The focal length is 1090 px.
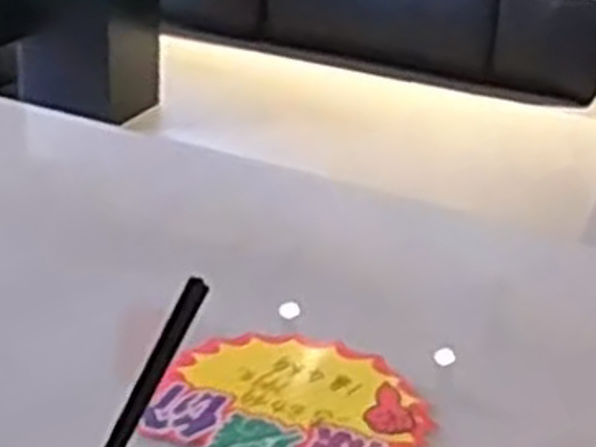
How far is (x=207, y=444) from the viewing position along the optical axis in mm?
701

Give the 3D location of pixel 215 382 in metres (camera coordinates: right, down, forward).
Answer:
(-0.056, 0.109, 0.761)

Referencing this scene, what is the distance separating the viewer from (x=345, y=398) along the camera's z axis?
751 mm

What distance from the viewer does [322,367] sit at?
0.78 m

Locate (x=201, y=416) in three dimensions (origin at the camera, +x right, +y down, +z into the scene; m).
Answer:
(-0.063, 0.127, 0.728)

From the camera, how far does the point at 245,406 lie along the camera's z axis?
73.7cm

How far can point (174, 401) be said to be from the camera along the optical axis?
745 mm

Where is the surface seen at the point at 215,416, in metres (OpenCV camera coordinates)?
(-0.054, 0.127, 0.726)

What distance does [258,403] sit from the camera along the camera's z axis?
741 millimetres

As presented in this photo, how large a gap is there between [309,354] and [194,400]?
95mm

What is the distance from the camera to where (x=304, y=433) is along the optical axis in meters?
0.72

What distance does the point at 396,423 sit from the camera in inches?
28.82

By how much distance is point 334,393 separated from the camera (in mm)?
755
